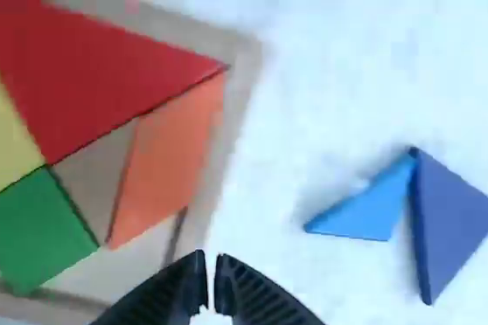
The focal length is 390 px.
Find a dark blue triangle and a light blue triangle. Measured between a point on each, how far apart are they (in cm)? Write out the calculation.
Dark blue triangle: pixel (450, 223), depth ≈ 14.9 cm
Light blue triangle: pixel (363, 214), depth ≈ 14.5 cm
Difference across the image ≈ 3.4 cm
Depth difference = 14.9 − 14.5 = 0.4 cm
Distance = √(difference across the image² + depth difference²) = √(3.4² + 0.4²) = 3.4 cm
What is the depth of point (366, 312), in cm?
16.4
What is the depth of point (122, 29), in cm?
12.6
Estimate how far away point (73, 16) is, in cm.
12.4
